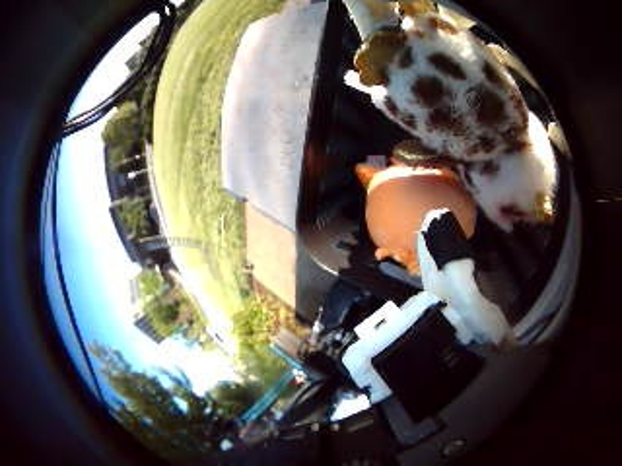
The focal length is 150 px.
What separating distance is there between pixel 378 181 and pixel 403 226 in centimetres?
5.3

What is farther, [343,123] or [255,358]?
[255,358]

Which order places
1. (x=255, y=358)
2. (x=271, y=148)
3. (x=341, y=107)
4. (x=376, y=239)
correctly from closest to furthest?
(x=341, y=107) < (x=376, y=239) < (x=271, y=148) < (x=255, y=358)

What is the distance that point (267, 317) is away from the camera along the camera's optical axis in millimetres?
1776

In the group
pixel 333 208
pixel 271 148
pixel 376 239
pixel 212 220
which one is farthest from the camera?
pixel 212 220

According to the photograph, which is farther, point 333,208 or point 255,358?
point 255,358

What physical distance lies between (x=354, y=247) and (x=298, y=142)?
8.79 inches

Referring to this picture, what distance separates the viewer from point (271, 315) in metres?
1.806

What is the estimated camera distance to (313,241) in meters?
0.161

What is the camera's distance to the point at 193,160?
177.2 cm

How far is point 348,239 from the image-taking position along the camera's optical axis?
7.24 inches

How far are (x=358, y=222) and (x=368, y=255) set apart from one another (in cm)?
6.3

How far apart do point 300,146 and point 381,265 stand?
249 mm

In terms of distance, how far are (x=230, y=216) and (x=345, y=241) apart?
5.765 ft

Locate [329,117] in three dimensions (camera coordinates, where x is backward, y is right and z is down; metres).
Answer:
(-0.114, 0.018, -0.103)

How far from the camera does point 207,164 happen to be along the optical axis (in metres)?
1.537

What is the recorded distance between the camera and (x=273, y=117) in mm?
262

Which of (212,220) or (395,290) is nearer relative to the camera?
(395,290)

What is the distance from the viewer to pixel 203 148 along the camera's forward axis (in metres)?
1.474

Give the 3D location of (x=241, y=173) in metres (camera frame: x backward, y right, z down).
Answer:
(-0.391, -0.197, -0.163)

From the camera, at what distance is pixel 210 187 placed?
167.5cm

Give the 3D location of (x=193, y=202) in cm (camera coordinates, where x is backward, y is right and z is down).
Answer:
(-238.9, -226.9, -52.3)

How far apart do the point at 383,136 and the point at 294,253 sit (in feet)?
3.796
